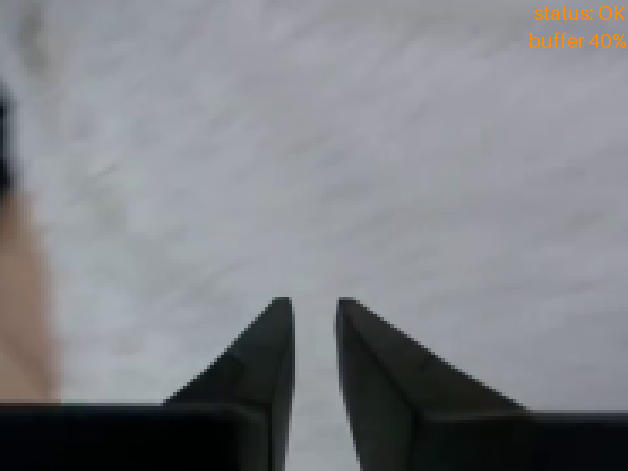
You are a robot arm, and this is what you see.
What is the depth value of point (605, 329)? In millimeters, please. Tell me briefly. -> The z-distance from the camera to point (605, 329) is 187 mm.
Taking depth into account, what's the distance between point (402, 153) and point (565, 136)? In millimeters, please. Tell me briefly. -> The direct distance between point (402, 153) and point (565, 136) works out to 71 mm.
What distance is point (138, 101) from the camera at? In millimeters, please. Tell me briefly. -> The distance from the camera to point (138, 101) is 275 mm.
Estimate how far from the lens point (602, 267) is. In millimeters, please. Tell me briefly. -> From the viewpoint of this photo, point (602, 267) is 190 mm away.
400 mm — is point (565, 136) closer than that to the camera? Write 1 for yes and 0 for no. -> 1
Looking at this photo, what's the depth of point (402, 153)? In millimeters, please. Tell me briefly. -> Relative to the camera, point (402, 153) sits at a depth of 220 mm.
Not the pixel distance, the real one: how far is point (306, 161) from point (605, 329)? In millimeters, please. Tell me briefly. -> Measured in 3D, the distance from point (306, 161) to point (605, 329) is 156 mm.
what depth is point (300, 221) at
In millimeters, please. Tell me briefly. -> From the viewpoint of this photo, point (300, 221) is 232 mm away.
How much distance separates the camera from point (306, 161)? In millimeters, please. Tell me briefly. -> Relative to the camera, point (306, 161) sits at a depth of 235 mm.
